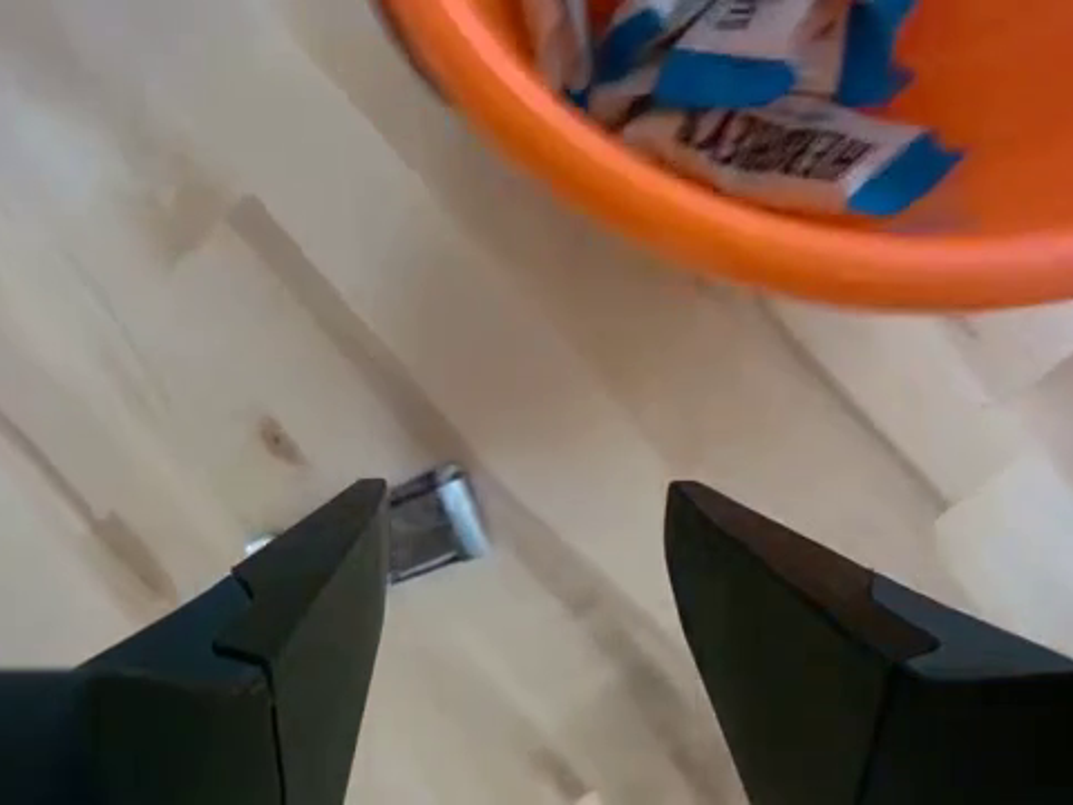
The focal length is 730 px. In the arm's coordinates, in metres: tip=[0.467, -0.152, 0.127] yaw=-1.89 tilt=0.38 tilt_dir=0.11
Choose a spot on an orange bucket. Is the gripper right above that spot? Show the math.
Orange bucket: pixel (1053, 86)
Spot straight below the gripper: (575, 449)
Offset right in the image: about 0.103 m
Offset up in the image: about 0.084 m
Image right, in the arm's axes = (cos(yaw), sin(yaw)) = (cos(-1.89), sin(-1.89)) = (-0.314, -0.949)
Image up, in the arm's axes = (-sin(yaw), cos(yaw)) = (0.949, -0.314)
Move = offset right * image right + offset up * image up = 0.103 * (-0.314, -0.949) + 0.084 * (0.949, -0.314) = (0.047, -0.124) m
New position = tip + move = (0.467, -0.152) + (0.047, -0.124) = (0.514, -0.276) m
Distance to move = sqrt(0.047^2 + (-0.124)^2) = 0.133 m
Lined up (within 0.02 m)? 0.133 >= 0.02, so no
